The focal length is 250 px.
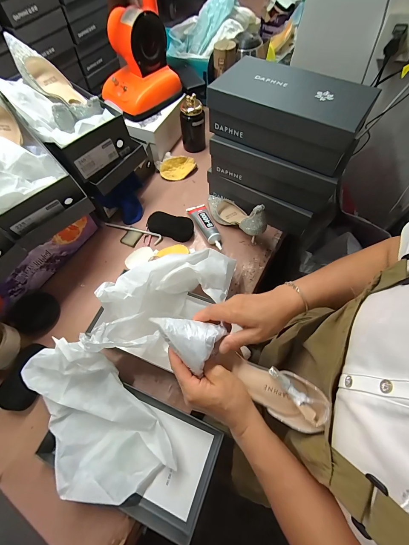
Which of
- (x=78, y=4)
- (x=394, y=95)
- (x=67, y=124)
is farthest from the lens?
(x=78, y=4)

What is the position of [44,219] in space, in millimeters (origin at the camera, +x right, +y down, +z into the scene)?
(-323, -107, 500)

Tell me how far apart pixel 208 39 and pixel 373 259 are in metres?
0.929

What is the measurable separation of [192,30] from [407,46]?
643 millimetres

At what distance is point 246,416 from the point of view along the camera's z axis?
315 mm

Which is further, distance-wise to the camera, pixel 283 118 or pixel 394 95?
pixel 394 95

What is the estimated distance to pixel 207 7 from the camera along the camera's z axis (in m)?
0.803

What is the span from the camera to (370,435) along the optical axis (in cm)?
21.8

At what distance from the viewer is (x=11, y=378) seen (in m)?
0.525

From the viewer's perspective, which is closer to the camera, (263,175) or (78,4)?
(263,175)

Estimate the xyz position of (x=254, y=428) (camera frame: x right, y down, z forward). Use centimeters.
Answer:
(6.3, 19.6, 31.2)

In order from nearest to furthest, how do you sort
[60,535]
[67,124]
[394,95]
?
[60,535], [67,124], [394,95]

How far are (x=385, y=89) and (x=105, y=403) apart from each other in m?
0.987

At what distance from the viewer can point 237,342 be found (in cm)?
33.6

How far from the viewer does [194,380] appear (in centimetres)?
32.1

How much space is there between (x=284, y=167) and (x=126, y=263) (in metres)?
0.442

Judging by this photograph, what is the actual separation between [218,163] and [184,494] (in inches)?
27.29

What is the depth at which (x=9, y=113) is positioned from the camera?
51.9 cm

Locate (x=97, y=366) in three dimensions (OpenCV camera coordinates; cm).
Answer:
(-19.7, 17.4, 45.8)

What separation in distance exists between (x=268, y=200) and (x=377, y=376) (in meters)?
0.479

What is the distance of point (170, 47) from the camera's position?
0.894 meters

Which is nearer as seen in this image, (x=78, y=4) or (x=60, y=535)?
(x=60, y=535)

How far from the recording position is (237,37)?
76.6 cm
